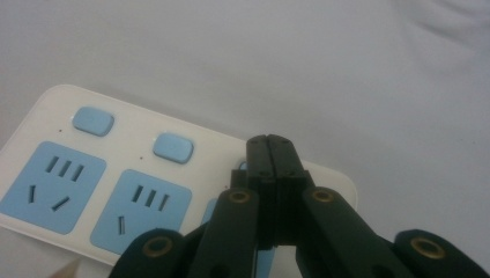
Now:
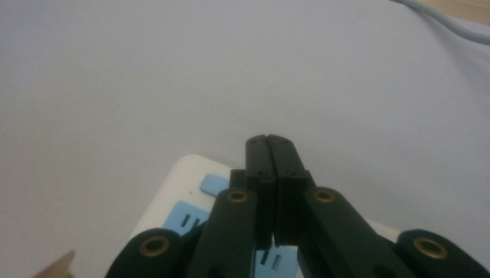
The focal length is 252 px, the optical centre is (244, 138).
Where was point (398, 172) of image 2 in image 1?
[316, 101]
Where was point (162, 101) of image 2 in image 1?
[37, 21]
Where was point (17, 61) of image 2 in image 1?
out of view
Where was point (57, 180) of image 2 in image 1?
out of view
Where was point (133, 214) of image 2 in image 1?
[0, 164]
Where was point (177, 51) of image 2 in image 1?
out of view
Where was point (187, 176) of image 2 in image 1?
[57, 111]
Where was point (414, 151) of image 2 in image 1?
[335, 79]
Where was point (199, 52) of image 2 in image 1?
out of view
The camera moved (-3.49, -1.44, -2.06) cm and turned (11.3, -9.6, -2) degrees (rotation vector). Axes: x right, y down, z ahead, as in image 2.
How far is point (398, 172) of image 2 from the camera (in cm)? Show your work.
Same point in image 1: (316, 101)
Lens distortion: small
Without the rotation = (316, 101) rotated by (-11.3, 9.6, 2) degrees = (364, 154)
Parallax in x = 364 - 398 = -34 px
Pixels from centre = 364 - 244 = 120 px
Depth = (focal length · move right - pixels from centre · move ahead) / parallax = (252 · (-3.49) - 120 · (-2.06)) / (-34) = (-879.48 - (-247.2)) / (-34) = -632.28 / (-34) = 18.6 cm
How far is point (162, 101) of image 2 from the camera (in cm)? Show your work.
Same point in image 1: (37, 21)
Lens distortion: small
Without the rotation = (37, 21) rotated by (-11.3, 9.6, 2) degrees = (112, 81)
Parallax in x = 112 - 162 = -50 px
Pixels from centre = 112 - 244 = -132 px
Depth = (focal length · move right - pixels from centre · move ahead) / parallax = (252 · (-3.49) - (-132) · (-2.06)) / (-50) = (-879.48 - 271.92) / (-50) = -1151.4 / (-50) = 23.0 cm
